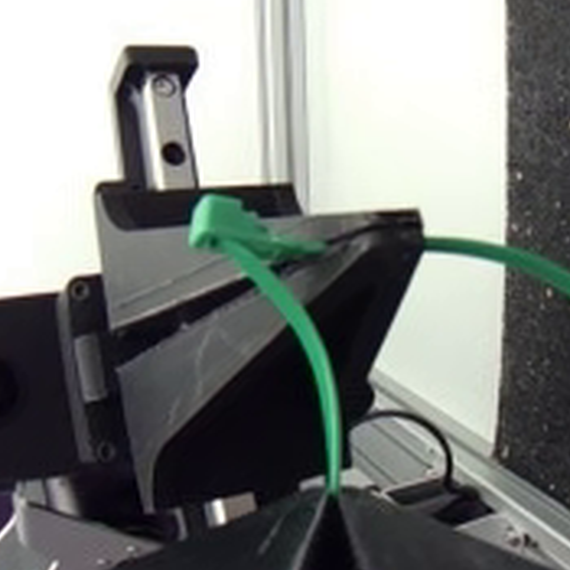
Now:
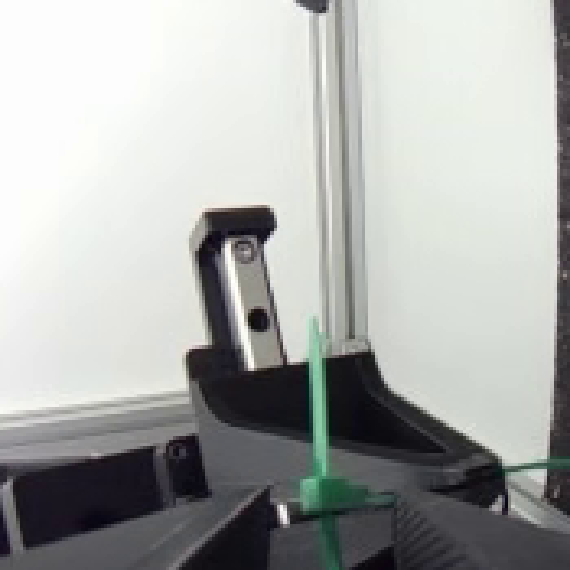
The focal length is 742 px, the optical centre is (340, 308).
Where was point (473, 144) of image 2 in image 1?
[420, 92]
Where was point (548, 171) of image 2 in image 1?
[497, 119]
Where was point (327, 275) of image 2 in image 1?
hidden
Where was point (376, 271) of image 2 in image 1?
hidden
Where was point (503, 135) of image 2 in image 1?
[450, 82]
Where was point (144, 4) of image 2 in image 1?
out of view
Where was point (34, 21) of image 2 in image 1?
out of view
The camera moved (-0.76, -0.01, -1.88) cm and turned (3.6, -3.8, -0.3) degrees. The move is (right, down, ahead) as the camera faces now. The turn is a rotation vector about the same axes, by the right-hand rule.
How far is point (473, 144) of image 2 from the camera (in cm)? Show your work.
In image 1: (420, 92)
Lens distortion: too large to triangulate
Depth by eye ≈ 57.4 cm
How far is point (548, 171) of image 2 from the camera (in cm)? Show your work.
In image 1: (497, 119)
Lens distortion: too large to triangulate
Depth by eye ≈ 48.8 cm
